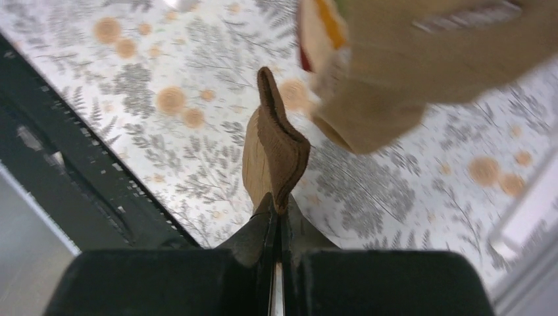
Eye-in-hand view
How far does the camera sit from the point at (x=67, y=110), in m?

0.412 meters

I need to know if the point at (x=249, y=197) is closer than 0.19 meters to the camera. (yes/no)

No

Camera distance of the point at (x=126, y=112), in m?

0.409 meters

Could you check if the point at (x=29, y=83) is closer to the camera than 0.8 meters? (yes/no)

Yes

